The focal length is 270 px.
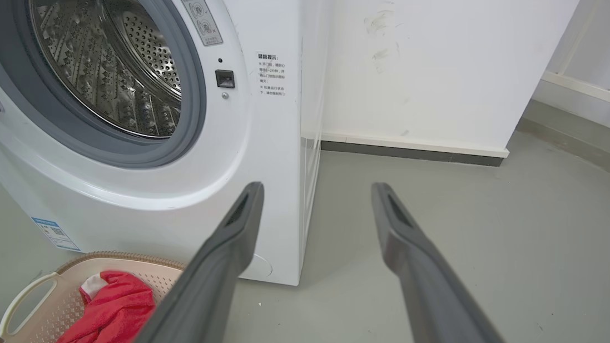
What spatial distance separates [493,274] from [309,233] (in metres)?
0.483

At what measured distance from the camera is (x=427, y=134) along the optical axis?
3.194ft

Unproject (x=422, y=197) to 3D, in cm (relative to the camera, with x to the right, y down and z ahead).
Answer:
(38.3, 8.4, 87.8)

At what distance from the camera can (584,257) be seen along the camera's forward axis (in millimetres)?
703

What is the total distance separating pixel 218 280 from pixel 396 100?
952mm

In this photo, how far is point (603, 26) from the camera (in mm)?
980

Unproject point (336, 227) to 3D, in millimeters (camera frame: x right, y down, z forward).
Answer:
(88, 158, 779)

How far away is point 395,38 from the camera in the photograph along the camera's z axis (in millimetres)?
808

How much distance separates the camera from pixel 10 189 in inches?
21.12

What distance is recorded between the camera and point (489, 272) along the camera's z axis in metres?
0.667

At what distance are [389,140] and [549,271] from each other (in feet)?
1.960

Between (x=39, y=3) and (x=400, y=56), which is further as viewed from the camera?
(x=400, y=56)

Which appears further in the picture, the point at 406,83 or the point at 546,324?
the point at 406,83

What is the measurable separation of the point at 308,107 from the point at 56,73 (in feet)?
1.517

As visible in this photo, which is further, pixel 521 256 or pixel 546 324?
pixel 521 256

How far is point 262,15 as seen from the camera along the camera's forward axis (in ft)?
0.915

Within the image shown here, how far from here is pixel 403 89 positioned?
89.2 centimetres
